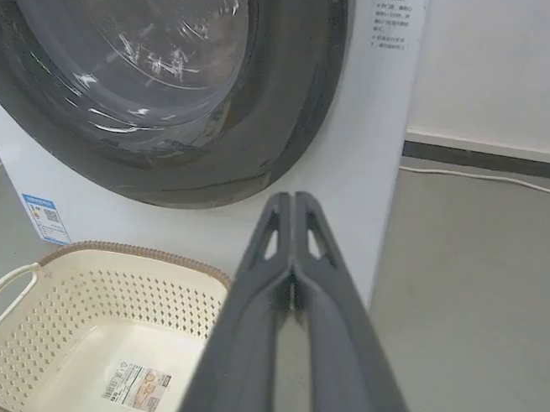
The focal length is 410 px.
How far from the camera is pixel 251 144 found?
413mm

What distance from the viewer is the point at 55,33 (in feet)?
1.626

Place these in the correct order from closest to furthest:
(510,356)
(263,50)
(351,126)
1. (263,50)
2. (351,126)
3. (510,356)

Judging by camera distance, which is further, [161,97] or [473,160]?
[473,160]

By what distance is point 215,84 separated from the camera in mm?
479

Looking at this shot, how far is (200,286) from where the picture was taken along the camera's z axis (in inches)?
22.60

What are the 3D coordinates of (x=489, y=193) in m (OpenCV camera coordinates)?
(0.474, -0.028, 0.899)

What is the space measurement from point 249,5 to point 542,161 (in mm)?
831

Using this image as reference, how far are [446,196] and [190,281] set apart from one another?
600 mm

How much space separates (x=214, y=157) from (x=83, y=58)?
0.784 ft

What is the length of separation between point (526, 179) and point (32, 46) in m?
0.975

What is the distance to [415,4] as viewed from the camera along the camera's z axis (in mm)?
323

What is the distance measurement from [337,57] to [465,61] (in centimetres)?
63.6

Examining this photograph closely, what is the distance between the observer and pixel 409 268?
744 mm

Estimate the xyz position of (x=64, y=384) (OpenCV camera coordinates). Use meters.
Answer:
(-0.295, 0.250, 0.586)

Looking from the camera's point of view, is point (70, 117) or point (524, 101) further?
point (524, 101)

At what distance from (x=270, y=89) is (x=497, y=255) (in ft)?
1.996

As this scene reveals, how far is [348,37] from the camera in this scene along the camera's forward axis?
0.329 metres

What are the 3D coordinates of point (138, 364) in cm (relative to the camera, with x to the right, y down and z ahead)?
(-19.7, 22.9, 60.9)

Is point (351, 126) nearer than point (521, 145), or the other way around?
point (351, 126)

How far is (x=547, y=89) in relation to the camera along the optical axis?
804 mm

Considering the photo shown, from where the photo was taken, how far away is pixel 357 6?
0.339 meters

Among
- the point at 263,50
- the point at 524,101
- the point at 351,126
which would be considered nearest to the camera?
the point at 263,50
